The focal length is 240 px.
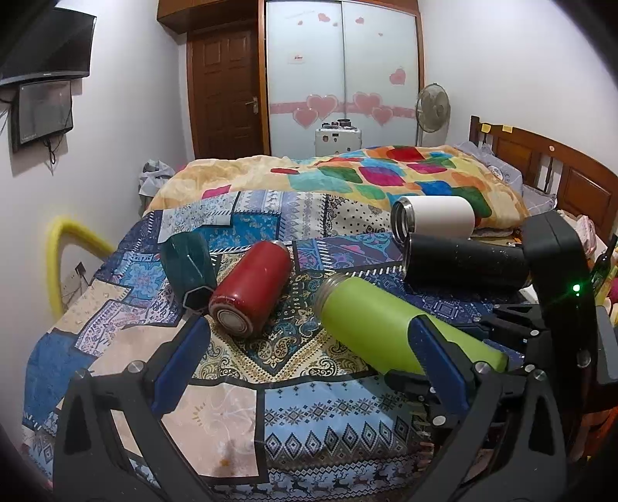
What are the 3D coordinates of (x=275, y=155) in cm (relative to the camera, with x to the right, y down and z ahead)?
(-31.3, -86.4, 205.9)

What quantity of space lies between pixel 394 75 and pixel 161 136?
2275 mm

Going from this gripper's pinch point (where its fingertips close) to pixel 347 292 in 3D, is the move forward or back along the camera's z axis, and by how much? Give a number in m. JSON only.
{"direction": "forward", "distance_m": 0.069}

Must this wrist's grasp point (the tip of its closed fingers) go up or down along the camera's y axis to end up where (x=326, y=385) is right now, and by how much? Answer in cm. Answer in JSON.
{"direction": "down", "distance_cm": 7.9}

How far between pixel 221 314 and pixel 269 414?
104 millimetres

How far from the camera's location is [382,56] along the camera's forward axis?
1588mm

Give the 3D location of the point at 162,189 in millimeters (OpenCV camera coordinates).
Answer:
(-496, -201, 671)

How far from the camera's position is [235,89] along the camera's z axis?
2.11 m

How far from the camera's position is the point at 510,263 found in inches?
8.90

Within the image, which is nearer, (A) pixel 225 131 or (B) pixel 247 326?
(B) pixel 247 326

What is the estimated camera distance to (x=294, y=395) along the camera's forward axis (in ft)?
0.55

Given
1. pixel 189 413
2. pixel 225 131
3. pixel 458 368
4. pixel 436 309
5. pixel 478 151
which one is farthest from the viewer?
pixel 225 131

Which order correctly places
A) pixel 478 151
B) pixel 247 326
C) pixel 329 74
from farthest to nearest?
pixel 329 74 > pixel 478 151 > pixel 247 326

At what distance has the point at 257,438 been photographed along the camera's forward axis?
0.13 metres

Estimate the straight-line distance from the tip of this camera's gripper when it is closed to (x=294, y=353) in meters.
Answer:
0.10

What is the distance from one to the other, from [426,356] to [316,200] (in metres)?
0.54

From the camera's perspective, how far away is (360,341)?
0.576ft

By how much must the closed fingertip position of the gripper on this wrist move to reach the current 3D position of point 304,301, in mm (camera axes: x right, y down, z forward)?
(-6, 27, 146)

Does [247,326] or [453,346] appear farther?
[247,326]

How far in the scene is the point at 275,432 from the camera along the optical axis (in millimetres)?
137

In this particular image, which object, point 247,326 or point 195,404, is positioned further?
point 247,326

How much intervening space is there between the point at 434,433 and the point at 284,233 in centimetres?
50.3

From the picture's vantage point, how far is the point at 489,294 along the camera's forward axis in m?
0.26

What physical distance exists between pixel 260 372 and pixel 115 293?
459 millimetres

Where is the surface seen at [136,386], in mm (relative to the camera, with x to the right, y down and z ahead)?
(-56, 45, 52)

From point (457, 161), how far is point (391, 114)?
1301 mm

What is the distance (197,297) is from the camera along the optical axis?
0.801ft
